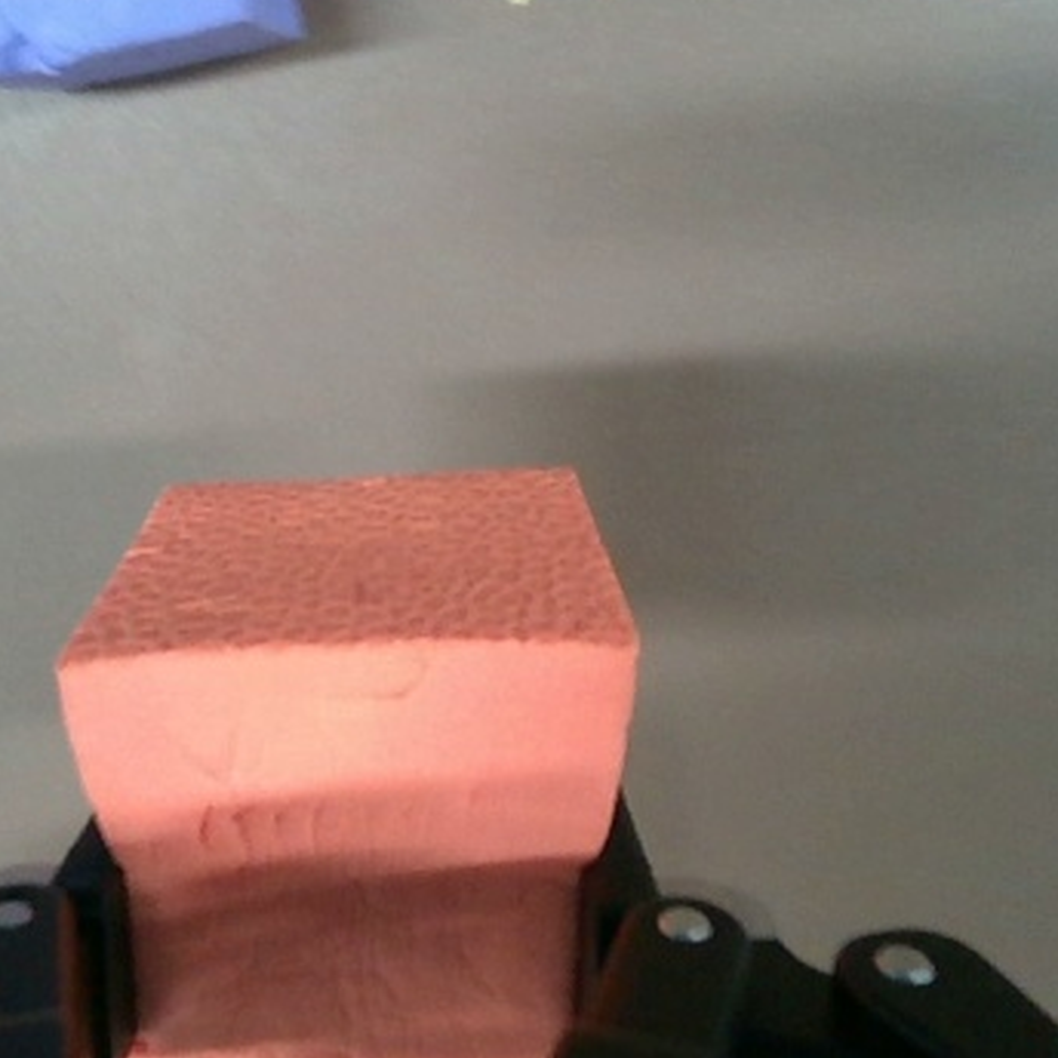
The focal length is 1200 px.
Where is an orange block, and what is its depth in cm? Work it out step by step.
Location: (346, 696)
Edge pixels: (93, 802), (610, 802)
Size in the image = 610 − 93 = 517 px
True size ≈ 5.3 cm
Depth = focal length × true size ÷ size in the image = 1200 × 5.3 ÷ 517 = 12.3 cm
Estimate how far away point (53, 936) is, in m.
0.112
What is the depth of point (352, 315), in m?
0.293
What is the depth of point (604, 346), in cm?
29.1
